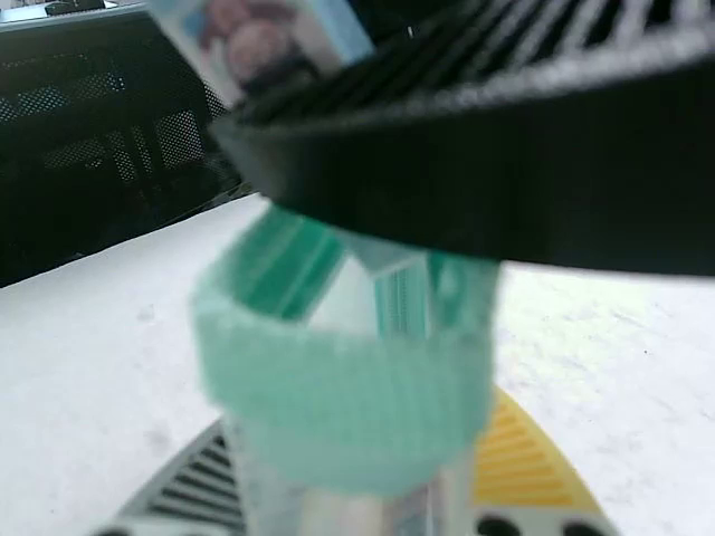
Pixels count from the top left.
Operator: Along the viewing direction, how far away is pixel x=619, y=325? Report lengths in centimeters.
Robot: ~33.6 centimeters
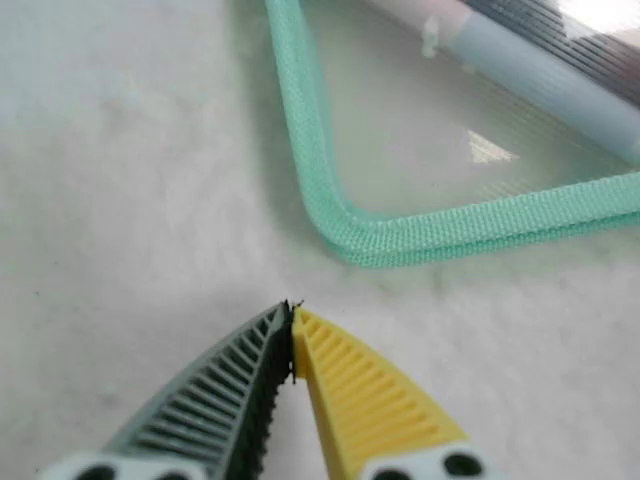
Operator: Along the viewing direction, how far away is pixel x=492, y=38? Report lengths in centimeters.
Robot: ~13.2 centimeters
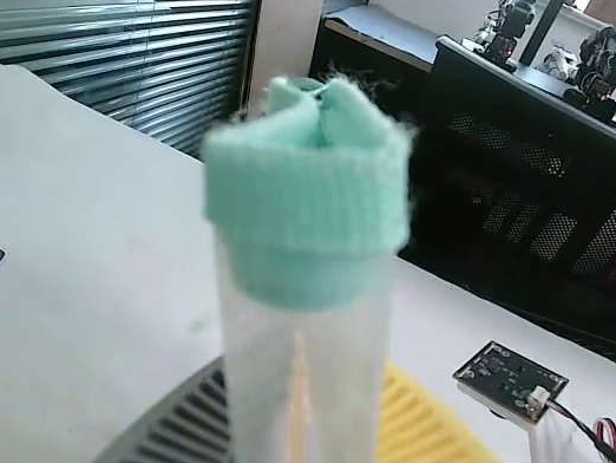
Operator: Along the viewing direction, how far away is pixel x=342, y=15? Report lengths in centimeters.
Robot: ~156.2 centimeters
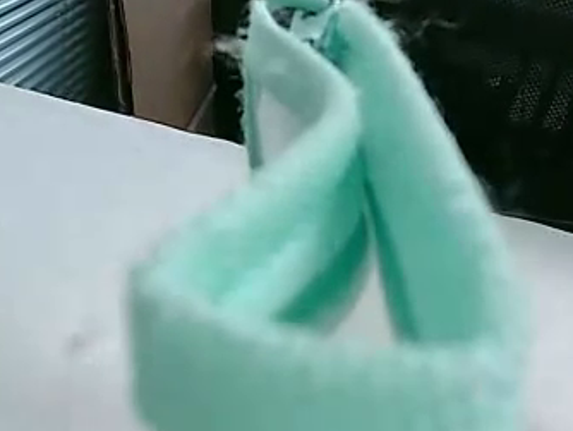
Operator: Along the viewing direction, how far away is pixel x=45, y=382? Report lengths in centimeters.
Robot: ~33.8 centimeters
